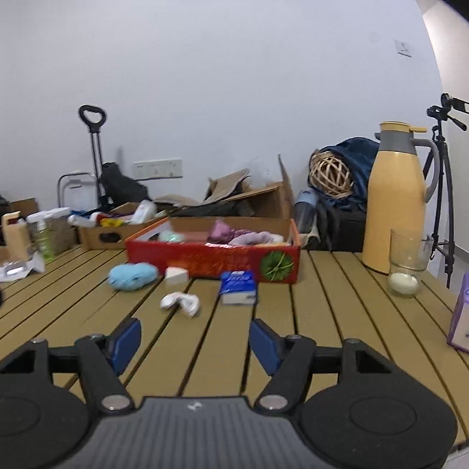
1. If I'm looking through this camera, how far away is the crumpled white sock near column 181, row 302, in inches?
15.5 inches.
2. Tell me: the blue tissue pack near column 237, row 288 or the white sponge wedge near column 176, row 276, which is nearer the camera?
The blue tissue pack.
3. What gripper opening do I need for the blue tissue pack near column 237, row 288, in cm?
5.5 centimetres.
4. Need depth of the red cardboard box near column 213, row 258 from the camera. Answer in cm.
46.9 centimetres.
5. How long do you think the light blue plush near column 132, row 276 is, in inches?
3.7 inches.
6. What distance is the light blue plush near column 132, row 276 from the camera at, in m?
0.447 metres.
